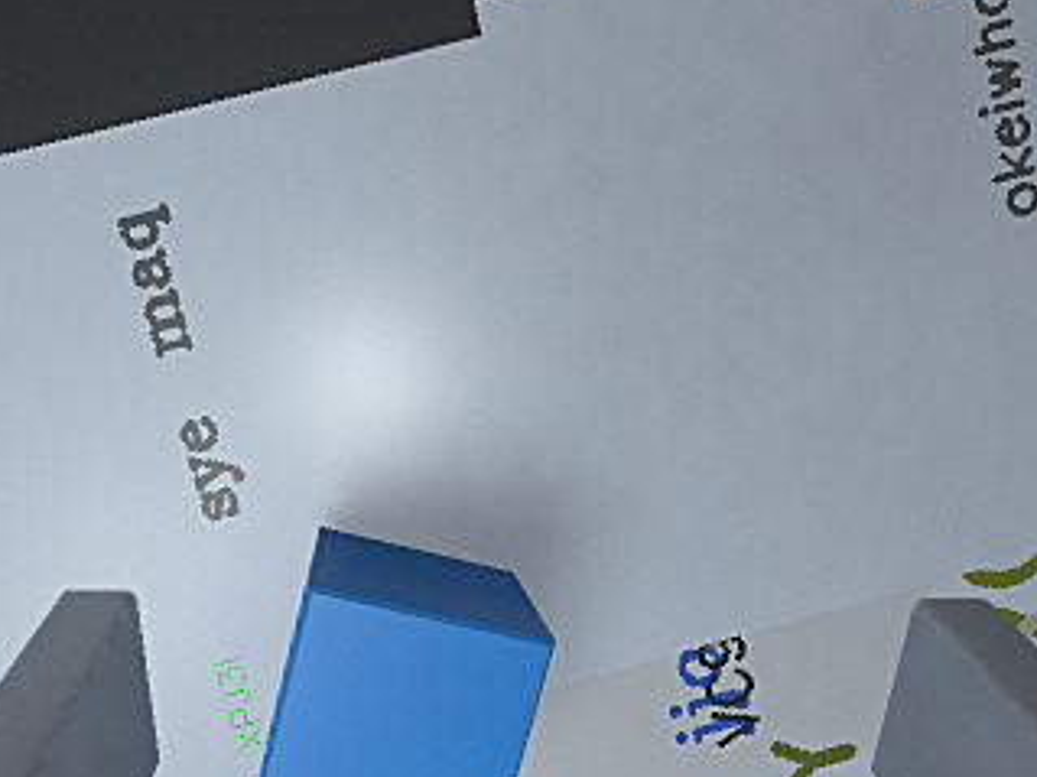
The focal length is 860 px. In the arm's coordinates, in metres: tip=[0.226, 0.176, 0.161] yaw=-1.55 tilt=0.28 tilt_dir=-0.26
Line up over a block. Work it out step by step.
Block: pixel (404, 703)
Spot straight below the gripper: (432, 489)
Error right in the image: about -0.009 m
Error up in the image: about -0.031 m
Image right, in the arm's axes = (cos(yaw), sin(yaw)) = (cos(-1.55), sin(-1.55)) = (0.021, -1.000)
Image up, in the arm's axes = (-sin(yaw), cos(yaw)) = (1.000, 0.021)
Move = error right * image right + error up * image up = -0.009 * (0.021, -1.000) + (-0.031) * (1.000, 0.021) = (-0.031, 0.008) m
Target = tip + move = (0.226, 0.176) + (-0.031, 0.008) = (0.195, 0.184) m
Length of the move = sqrt((-0.031)^2 + 0.008^2) = 0.032 m
Lined up before the move (within 0.02 m)? 0.032 >= 0.02, so no
